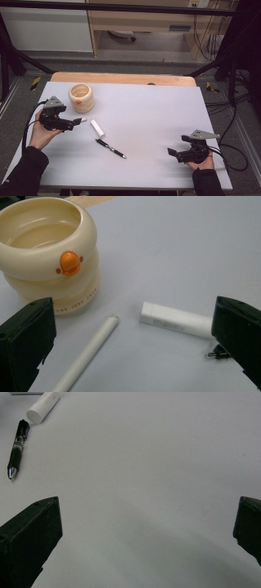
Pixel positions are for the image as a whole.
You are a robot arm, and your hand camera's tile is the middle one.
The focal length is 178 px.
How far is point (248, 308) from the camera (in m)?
0.08
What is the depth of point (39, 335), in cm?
7.5
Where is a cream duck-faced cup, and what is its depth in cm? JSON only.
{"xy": [43, 253], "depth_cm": 14.0}
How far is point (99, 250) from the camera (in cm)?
28.5
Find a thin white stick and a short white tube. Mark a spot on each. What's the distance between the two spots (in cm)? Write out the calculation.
Thin white stick: at (89, 353), depth ≈ 18.4 cm
Short white tube: at (176, 319), depth ≈ 19.7 cm
Gap in the image plane ≈ 10.1 cm
Depth gap = 19.7 - 18.4 = 1.3 cm
Distance = √(gap in the image plane² + depth gap²) = √(10.1² + 1.3²) = 10.2 cm
